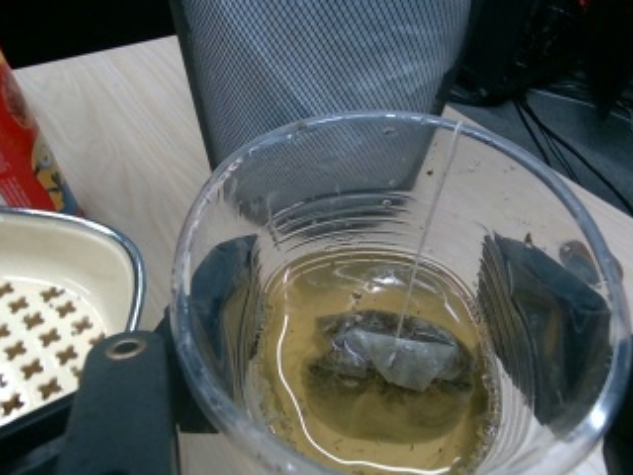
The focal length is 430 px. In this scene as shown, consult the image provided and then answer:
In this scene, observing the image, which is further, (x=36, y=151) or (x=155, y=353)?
(x=36, y=151)

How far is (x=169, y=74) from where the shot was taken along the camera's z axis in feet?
1.67

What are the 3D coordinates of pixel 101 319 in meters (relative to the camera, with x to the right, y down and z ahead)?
(-0.083, 0.032, 0.169)

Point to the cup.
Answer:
[398,297]

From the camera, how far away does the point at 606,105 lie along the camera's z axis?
1535mm

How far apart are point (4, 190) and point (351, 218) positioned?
0.24 meters

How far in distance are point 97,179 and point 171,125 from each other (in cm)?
9.6

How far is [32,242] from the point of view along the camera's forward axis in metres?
0.18

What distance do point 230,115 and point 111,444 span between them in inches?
10.67

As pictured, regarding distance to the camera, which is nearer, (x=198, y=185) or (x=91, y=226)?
(x=91, y=226)

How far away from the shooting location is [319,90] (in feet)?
0.84

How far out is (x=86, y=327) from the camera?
0.17m

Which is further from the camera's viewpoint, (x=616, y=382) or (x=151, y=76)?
(x=151, y=76)

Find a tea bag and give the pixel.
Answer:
(398, 357)

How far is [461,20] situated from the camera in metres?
0.25

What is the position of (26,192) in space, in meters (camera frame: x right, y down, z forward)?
(-0.188, -0.029, 0.283)

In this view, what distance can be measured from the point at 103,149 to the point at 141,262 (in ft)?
0.98

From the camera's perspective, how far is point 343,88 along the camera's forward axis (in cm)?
25.6

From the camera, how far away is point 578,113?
1741mm
